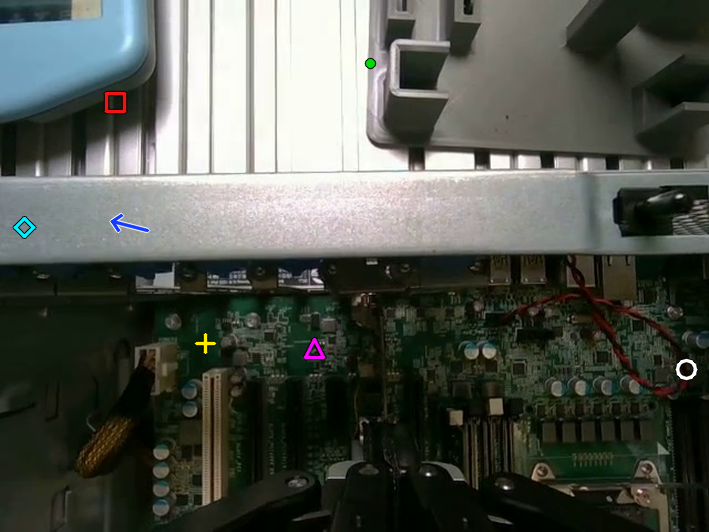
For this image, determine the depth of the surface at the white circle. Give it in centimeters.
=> 23.3 cm
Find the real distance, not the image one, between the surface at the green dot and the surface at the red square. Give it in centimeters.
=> 15.2 cm
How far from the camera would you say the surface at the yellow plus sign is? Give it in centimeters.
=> 22.9 cm
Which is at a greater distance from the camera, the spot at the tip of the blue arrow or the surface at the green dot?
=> The surface at the green dot
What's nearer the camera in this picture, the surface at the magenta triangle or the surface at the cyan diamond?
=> The surface at the cyan diamond
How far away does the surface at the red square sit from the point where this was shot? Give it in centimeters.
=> 25.4 cm
